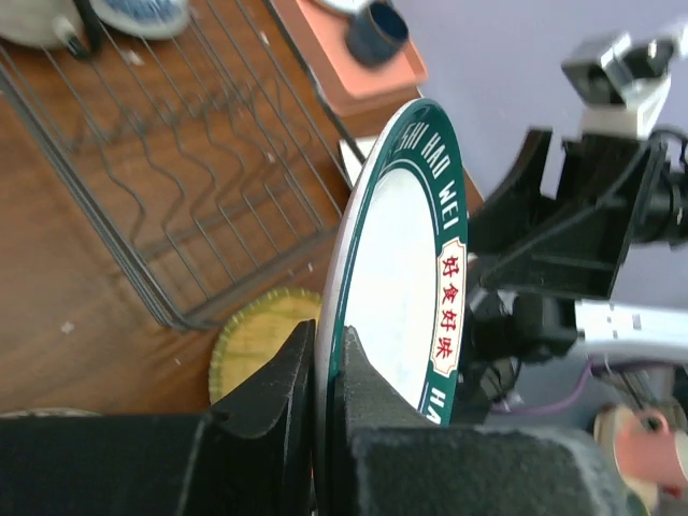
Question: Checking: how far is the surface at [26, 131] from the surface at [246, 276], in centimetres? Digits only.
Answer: 22

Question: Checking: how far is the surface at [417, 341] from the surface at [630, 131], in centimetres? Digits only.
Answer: 19

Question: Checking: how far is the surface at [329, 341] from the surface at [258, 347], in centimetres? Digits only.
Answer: 31

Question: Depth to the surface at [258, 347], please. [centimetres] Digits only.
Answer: 40

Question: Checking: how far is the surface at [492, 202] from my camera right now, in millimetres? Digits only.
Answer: 325

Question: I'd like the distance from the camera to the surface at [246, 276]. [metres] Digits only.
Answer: 0.43

